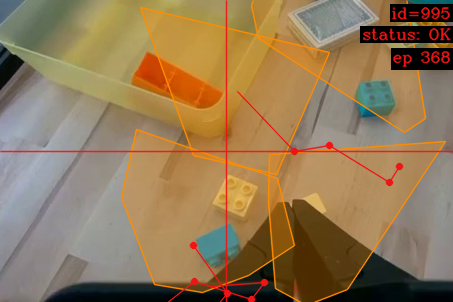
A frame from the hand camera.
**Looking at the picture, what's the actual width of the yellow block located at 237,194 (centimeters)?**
3.1 centimetres

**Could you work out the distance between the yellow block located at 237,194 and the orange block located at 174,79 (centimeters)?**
12.8 centimetres

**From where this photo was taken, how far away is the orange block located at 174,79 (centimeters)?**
31.6 centimetres

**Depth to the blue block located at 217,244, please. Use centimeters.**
26.4 centimetres

